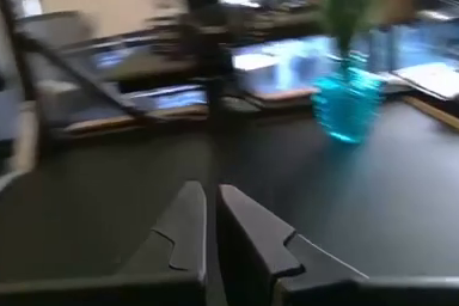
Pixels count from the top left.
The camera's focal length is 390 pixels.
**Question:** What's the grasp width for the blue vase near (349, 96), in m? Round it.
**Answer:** 0.11 m

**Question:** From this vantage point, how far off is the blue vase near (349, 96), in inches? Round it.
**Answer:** 23 in

